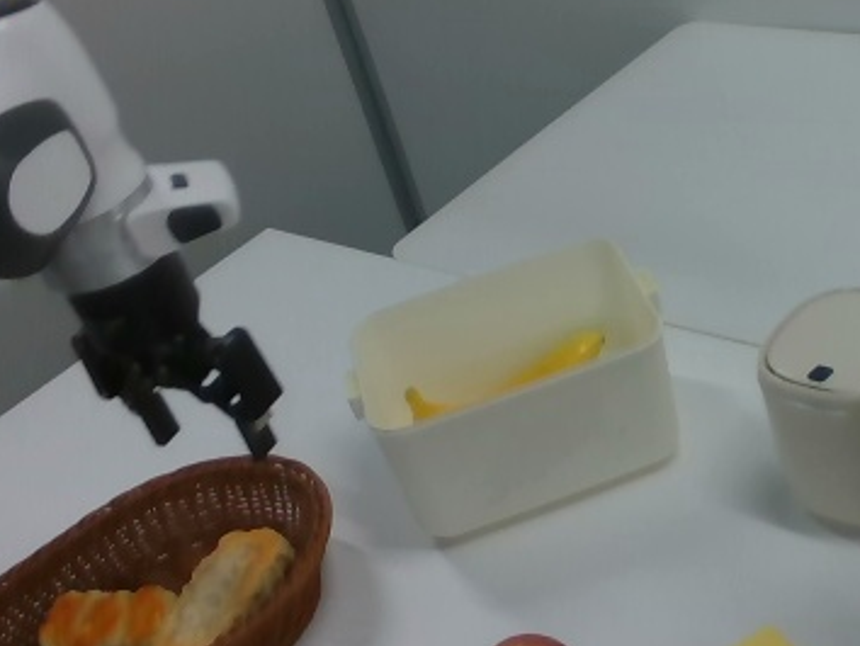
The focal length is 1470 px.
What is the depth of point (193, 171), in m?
0.978
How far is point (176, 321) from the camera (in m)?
0.978
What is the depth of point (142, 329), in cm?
96.5
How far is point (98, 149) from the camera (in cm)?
90.4
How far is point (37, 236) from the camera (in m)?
0.830
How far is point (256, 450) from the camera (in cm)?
103.6
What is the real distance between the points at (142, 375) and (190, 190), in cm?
15.0
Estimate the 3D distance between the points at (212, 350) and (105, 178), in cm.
13.5
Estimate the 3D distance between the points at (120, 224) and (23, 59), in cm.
12.0
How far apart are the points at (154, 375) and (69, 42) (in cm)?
24.7
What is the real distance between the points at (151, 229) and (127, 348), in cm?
8.9
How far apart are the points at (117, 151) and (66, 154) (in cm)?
7.2
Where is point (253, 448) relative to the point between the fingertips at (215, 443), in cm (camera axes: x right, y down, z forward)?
3.8, 0.0, -3.6
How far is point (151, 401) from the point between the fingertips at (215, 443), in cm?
5.5
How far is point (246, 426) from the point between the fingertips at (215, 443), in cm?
5.8
